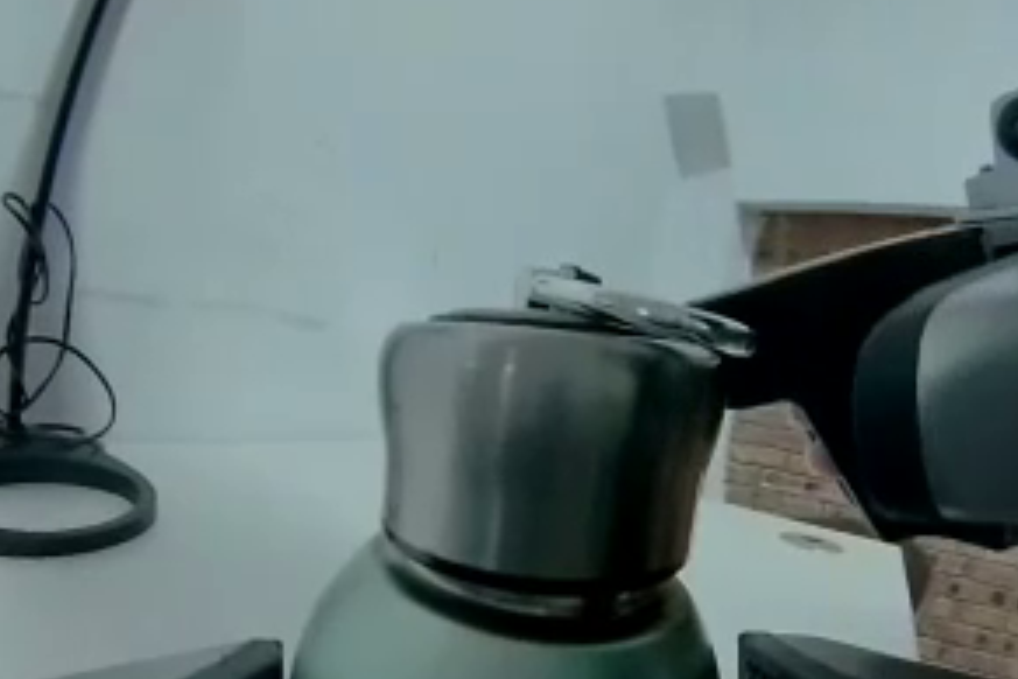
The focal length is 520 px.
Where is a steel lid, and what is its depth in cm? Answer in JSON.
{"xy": [540, 432], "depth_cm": 7.7}
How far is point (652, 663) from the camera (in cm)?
8.2
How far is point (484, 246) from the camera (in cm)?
81.7
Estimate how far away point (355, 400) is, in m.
0.658
